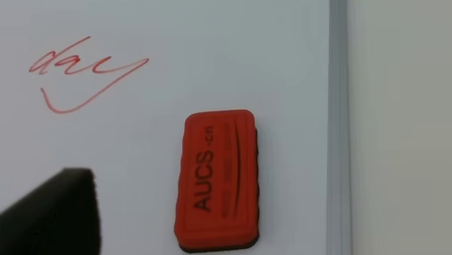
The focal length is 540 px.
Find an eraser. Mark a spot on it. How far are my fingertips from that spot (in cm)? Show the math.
Where the fingertips would meet: at (299, 186), depth ≈ 12.0 cm
Eraser: at (220, 180), depth ≈ 36.9 cm
Forward = object depth − fingertip depth = 36.9 − 12.0 = 24.9 cm
Right of the fingertips ≈ -4.8 cm
Down from the fingertips ≈ 5.8 cm
Total distance = √(forward² + right² + down²) = √(24.9² + (-4.8)² + 5.8²) = 26.0 cm
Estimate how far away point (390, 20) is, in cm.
51.4
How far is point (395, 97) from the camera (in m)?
0.45
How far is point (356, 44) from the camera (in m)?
0.49
